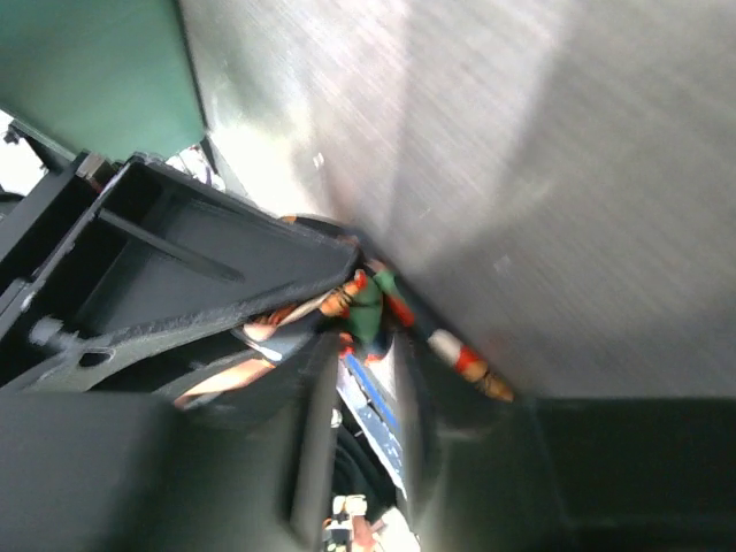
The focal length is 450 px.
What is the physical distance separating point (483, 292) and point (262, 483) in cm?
5.5

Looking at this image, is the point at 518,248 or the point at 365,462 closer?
the point at 518,248

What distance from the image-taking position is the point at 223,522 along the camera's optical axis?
6.3 cm

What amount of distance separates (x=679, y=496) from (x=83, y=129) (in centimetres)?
28.7

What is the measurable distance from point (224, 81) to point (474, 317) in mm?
174

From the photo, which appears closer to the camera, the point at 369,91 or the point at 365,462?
the point at 369,91

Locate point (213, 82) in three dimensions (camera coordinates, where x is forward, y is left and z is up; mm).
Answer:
(241, 84, 104)

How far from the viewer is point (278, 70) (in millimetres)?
131

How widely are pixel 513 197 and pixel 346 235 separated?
4.01 inches

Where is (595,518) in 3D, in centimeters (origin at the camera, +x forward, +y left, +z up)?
(3.5, -1.8, -1.9)

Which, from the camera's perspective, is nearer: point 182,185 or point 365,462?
point 182,185

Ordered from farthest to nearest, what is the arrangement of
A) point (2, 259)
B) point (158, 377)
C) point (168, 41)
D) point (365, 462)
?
point (365, 462) → point (168, 41) → point (158, 377) → point (2, 259)

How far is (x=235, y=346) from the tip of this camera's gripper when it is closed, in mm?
49

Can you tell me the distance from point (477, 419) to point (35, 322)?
12.8 centimetres

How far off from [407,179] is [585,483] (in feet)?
0.232

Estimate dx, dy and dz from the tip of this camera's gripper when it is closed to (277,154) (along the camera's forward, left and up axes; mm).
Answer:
(47, 37, 71)

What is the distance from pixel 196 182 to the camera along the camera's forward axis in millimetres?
149

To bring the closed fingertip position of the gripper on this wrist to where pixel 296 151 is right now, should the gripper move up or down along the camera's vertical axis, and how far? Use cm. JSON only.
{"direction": "up", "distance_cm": 6.3}

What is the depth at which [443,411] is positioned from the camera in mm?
81

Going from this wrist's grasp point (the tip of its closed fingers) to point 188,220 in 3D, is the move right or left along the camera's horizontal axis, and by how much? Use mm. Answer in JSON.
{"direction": "left", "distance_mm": 58}

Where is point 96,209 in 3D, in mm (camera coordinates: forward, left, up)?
(136, 83, 20)

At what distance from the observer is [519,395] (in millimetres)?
106

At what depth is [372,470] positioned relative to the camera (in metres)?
0.988

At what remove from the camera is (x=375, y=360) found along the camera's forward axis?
155mm

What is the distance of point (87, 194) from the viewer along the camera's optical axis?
0.151 meters

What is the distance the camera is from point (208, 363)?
0.163 m

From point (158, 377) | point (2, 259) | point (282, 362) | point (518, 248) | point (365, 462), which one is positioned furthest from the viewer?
point (365, 462)
